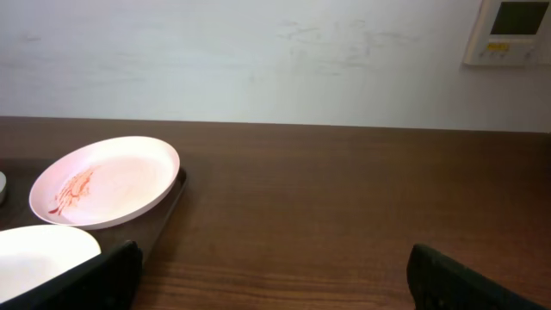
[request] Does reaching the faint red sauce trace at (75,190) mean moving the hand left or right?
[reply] Left, judging by the image.
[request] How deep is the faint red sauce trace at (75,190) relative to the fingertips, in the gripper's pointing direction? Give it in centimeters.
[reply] Still 25.9 cm.
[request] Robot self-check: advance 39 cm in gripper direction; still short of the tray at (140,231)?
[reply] Nope.
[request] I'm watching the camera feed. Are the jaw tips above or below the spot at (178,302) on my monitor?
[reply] The jaw tips appear above the spot at (178,302) in the picture.
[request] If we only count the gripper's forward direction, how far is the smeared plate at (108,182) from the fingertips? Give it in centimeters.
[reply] 28.3 cm ahead.
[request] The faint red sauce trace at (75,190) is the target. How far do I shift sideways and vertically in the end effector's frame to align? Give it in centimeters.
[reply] It's 28.0 cm to the left and 13.7 cm down in the gripper's frame.
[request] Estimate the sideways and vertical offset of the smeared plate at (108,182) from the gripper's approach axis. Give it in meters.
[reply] To center the smeared plate at (108,182) on the tool axis, the gripper moves 0.246 m to the left and 0.138 m down.
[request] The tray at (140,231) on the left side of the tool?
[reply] Yep.
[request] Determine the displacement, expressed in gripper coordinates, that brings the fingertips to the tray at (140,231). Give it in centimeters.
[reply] In the end effector's own frame, reaching the tray at (140,231) takes a move of 16.2 cm to the left, 15.5 cm down and 19.6 cm forward.
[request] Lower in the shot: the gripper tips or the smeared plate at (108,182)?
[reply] In the shot, the gripper tips appear lower than the smeared plate at (108,182).
